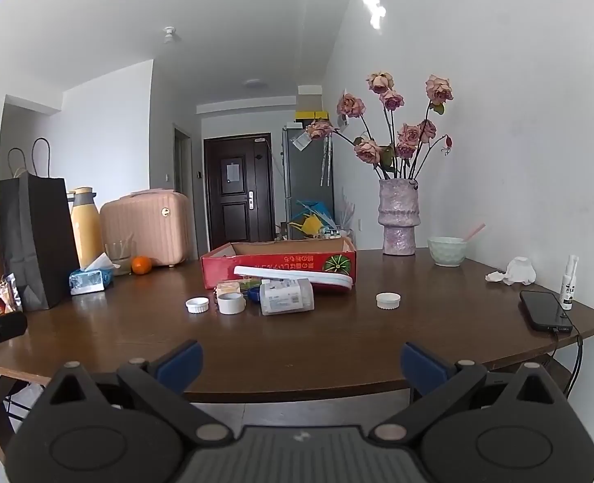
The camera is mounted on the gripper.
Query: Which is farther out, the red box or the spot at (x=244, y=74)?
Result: The spot at (x=244, y=74)
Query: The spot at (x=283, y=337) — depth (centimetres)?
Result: About 38 centimetres
